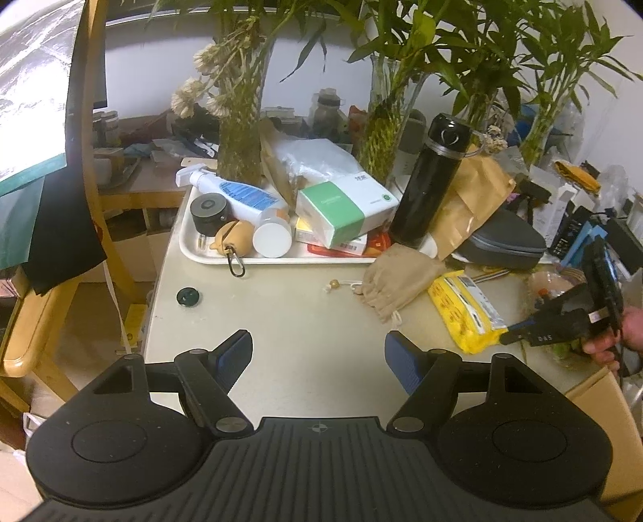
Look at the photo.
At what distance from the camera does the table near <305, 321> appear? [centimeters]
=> 36.8 centimeters
